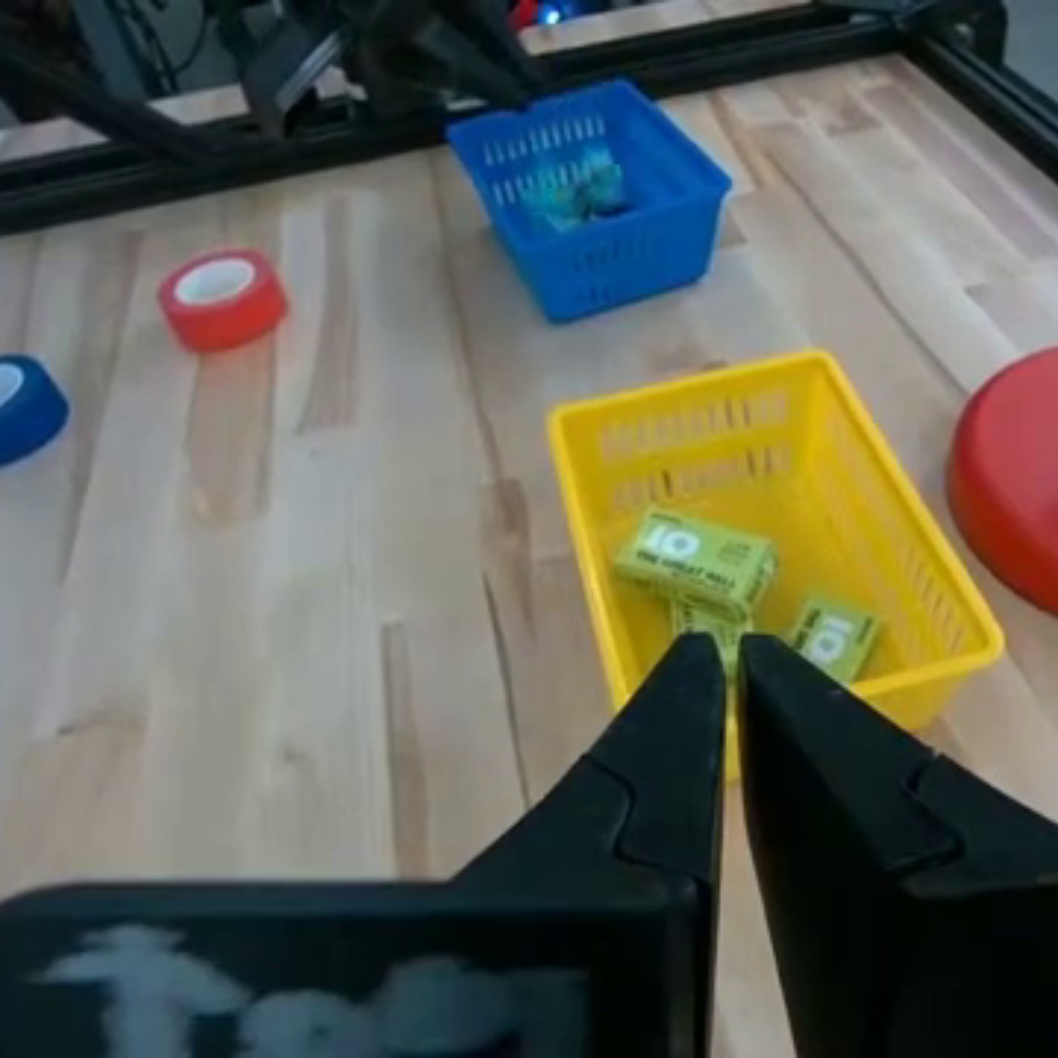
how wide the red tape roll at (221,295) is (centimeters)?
Approximately 5.9 cm
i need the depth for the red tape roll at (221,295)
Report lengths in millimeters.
Approximately 493 mm
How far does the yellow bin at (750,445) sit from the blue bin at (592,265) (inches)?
Approximately 5.7 in
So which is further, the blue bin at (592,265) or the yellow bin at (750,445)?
The blue bin
